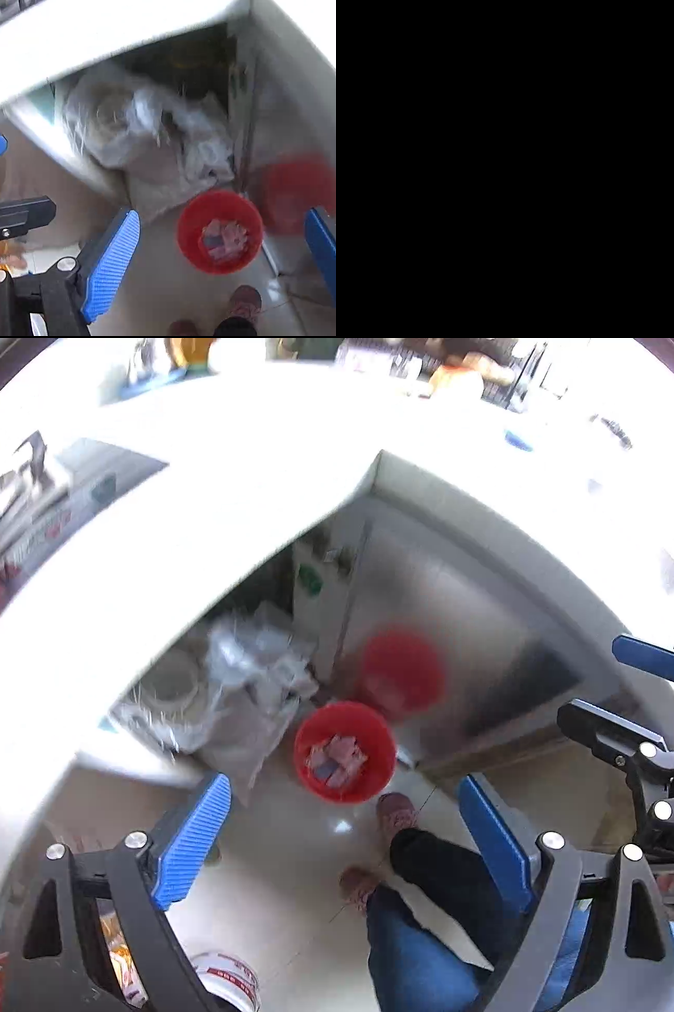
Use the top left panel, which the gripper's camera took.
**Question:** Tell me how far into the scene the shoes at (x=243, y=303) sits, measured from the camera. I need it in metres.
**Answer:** 0.729 m

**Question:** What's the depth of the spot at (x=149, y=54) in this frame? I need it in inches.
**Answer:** 22.9 in

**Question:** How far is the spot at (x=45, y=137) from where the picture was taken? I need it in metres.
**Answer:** 0.400 m

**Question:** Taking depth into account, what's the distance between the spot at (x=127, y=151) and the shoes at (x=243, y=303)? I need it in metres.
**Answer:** 0.591 m

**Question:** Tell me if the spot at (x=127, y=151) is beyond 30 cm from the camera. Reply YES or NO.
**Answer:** YES

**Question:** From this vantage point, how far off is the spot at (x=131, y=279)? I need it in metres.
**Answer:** 0.867 m

